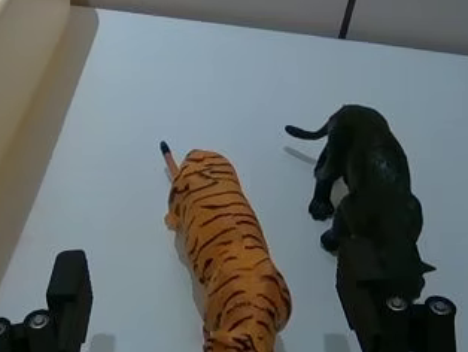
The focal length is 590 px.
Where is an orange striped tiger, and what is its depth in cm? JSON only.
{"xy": [225, 260], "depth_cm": 17.5}
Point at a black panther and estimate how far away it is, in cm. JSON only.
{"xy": [374, 188], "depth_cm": 20.4}
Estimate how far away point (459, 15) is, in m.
0.372
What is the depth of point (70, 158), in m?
0.265
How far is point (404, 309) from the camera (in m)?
0.149
